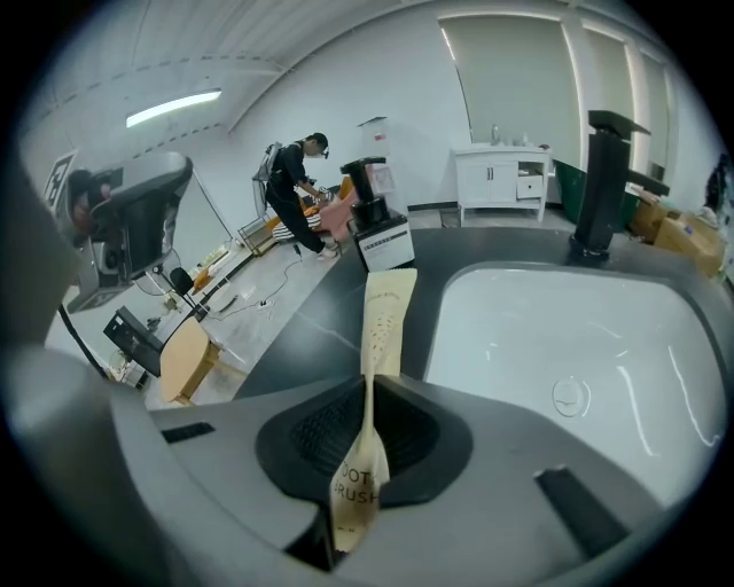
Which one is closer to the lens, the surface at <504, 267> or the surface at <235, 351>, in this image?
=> surface at <504, 267>
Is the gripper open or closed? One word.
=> Closed
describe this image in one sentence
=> A fisheye wrist-camera view shows a gripper with a paper packet between its jaws by a white sink with a dark countertop, while a person in dark clothes and a cap bends over in the room behind.
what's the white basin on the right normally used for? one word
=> Washing
